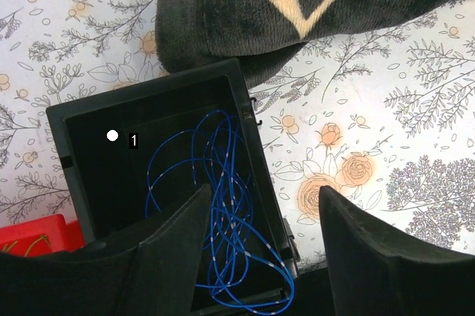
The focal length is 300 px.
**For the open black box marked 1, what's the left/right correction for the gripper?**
Left: 4.7 inches.

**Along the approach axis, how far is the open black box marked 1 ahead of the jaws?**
~3.0 inches.

